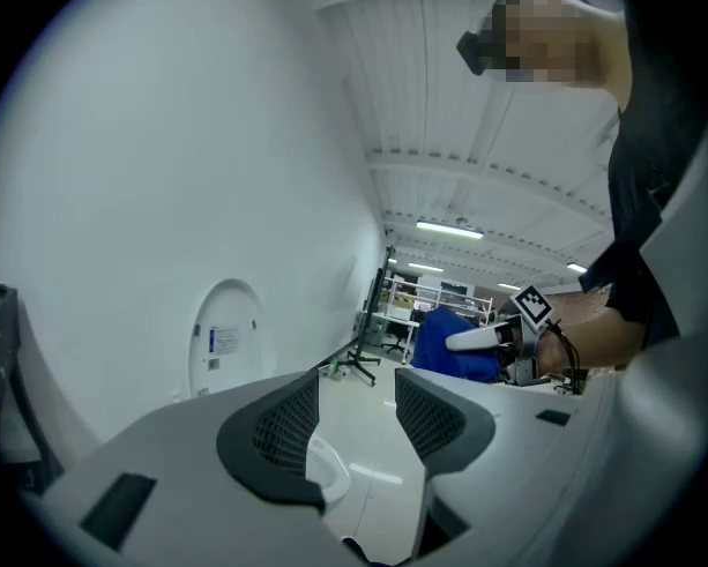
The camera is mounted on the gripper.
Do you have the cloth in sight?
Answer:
Yes
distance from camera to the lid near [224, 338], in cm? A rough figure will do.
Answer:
About 52 centimeters
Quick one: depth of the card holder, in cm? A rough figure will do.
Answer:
Card holder not visible
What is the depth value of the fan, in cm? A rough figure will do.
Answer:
Not found
